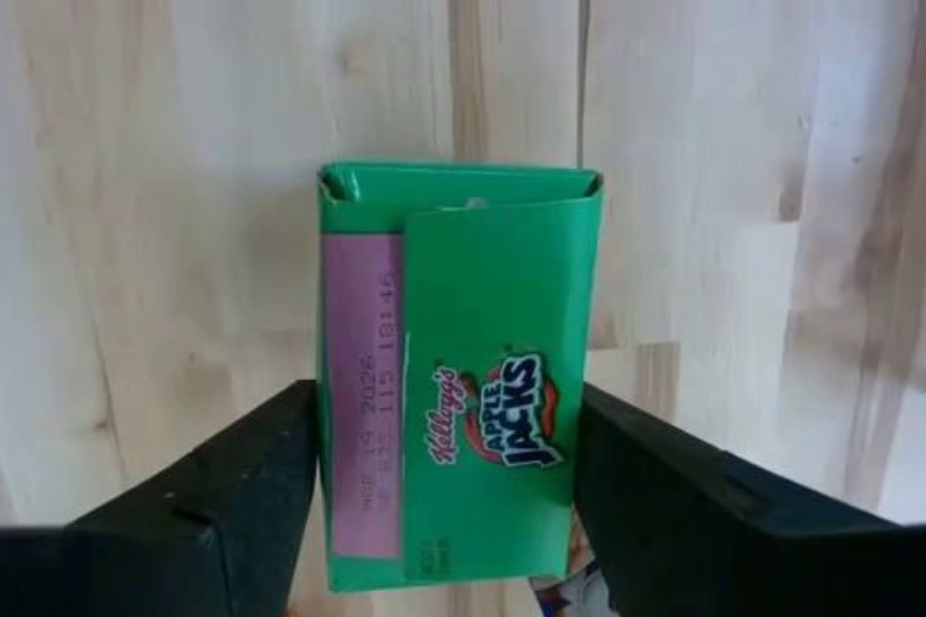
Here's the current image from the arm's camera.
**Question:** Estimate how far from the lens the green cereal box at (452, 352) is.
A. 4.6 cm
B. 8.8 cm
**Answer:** B

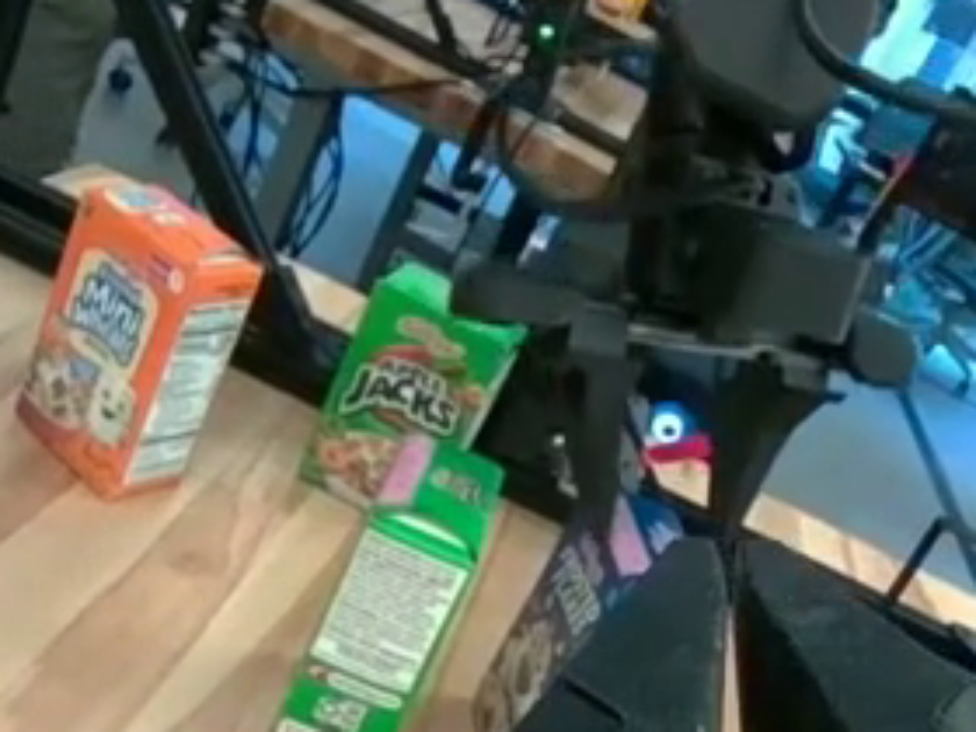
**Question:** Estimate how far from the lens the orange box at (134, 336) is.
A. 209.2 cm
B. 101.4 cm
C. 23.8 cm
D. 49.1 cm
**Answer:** D

